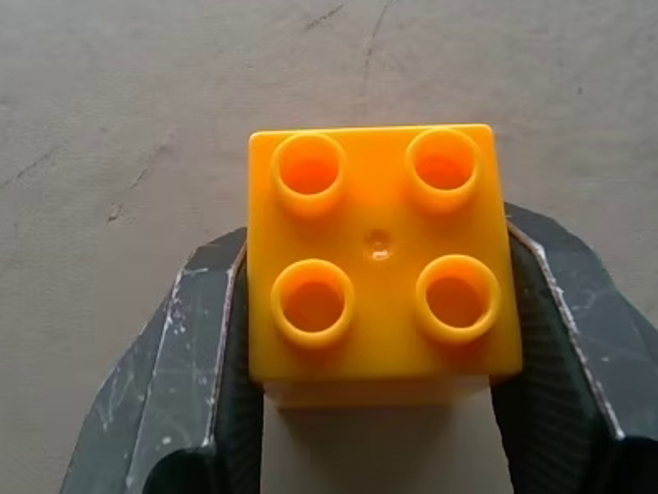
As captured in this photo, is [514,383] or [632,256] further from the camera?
[632,256]

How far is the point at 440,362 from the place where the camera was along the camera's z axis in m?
0.074

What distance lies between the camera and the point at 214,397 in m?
0.063

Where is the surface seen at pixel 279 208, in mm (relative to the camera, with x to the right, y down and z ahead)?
(-6, -5, 79)

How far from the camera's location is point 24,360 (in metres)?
0.101

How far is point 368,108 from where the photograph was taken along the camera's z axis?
11.5 cm

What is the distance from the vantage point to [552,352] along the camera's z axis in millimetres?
69

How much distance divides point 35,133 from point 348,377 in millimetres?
75

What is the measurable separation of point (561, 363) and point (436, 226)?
0.068ft

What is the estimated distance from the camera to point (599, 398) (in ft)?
0.200

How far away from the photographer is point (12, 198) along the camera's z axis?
0.358 ft

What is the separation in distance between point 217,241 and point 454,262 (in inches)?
1.24

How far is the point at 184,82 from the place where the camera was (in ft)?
0.382

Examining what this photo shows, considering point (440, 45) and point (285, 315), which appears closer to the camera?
point (285, 315)

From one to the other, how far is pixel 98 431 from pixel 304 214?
3.3 centimetres

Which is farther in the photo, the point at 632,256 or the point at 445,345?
the point at 632,256

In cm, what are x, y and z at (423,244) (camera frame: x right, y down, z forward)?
(1.1, 0.0, 7.7)

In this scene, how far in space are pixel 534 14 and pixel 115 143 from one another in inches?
3.20

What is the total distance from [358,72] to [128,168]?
4.4cm

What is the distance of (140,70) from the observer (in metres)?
0.117

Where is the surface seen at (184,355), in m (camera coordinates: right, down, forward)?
(-0.015, 0.011, 0.067)
